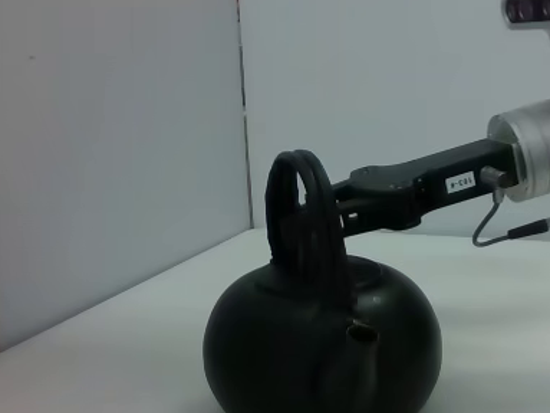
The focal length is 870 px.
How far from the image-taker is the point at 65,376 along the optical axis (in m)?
0.592

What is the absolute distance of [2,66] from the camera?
64.0cm

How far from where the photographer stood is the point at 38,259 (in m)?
0.679

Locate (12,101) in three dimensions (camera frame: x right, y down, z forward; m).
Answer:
(-0.192, -0.076, 0.650)

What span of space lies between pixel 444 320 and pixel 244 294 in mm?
243

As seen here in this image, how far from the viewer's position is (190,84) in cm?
86.2

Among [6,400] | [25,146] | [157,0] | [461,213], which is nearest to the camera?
[6,400]

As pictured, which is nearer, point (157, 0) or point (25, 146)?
point (25, 146)

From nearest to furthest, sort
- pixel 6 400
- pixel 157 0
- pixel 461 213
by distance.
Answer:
pixel 6 400, pixel 157 0, pixel 461 213

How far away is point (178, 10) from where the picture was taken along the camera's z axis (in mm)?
840

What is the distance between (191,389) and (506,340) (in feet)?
0.721

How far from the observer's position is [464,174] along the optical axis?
503 mm

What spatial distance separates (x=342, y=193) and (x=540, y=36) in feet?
1.319

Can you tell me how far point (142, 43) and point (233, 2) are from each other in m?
0.172

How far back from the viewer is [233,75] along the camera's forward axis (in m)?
0.937

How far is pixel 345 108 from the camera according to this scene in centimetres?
92.0

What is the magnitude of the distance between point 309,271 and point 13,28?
33.5 centimetres

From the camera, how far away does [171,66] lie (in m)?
0.833

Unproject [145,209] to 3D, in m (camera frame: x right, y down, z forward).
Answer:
(-0.118, 0.003, 0.804)

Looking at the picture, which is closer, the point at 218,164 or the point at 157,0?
the point at 157,0

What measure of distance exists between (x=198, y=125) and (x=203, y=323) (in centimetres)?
26.2

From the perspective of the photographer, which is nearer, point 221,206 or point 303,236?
point 303,236

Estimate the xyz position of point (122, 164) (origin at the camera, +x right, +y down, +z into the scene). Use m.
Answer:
(-0.133, -0.036, 0.769)
